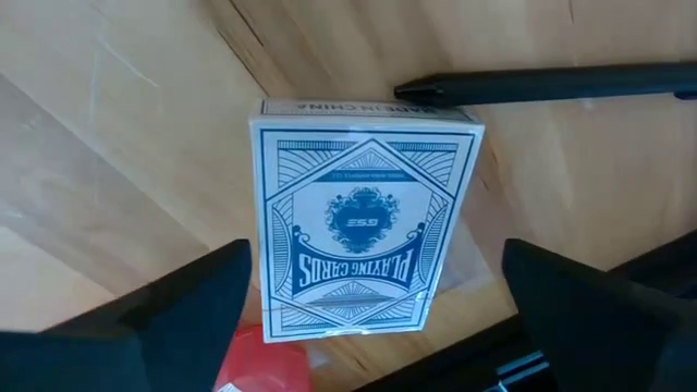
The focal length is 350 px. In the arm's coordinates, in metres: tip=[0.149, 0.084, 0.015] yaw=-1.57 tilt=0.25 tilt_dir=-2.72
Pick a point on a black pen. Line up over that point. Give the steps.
Black pen: pixel (545, 81)
Where the gripper would land: (377, 238)
Gap right in the image ≈ 0.053 m
Gap up in the image ≈ 0.046 m
Image right, in the arm's axes = (cos(yaw), sin(yaw)) = (cos(-1.57), sin(-1.57)) = (0.001, -1.000)
Image up, in the arm's axes = (-sin(yaw), cos(yaw)) = (1.000, 0.001)
Move = gap right * image right + gap up * image up = 0.053 * (0.001, -1.000) + 0.046 * (1.000, 0.001) = (0.046, -0.053) m
Target = tip + move = (0.149, 0.084) + (0.046, -0.053) = (0.195, 0.031) m
Distance to move = sqrt(0.046^2 + (-0.053)^2) = 0.070 m
Lined up before the move (within 0.02 m)? 0.070 >= 0.02, so no
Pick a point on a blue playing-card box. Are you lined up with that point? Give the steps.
Blue playing-card box: pixel (365, 218)
Where the gripper would land: (377, 238)
Gap right in the image ≈ -0.004 m
Gap up in the image ≈ 0.008 m
Image right, in the arm's axes = (cos(yaw), sin(yaw)) = (cos(-1.57), sin(-1.57)) = (0.001, -1.000)
Image up, in the arm's axes = (-sin(yaw), cos(yaw)) = (1.000, 0.001)
Move = gap right * image right + gap up * image up = -0.004 * (0.001, -1.000) + 0.008 * (1.000, 0.001) = (0.008, 0.004) m
Target = tip + move = (0.149, 0.084) + (0.008, 0.004) = (0.157, 0.088) m
Distance to move = sqrt(0.008^2 + 0.004^2) = 0.009 m
Lined up (within 0.02 m)? 0.009 < 0.02, so yes
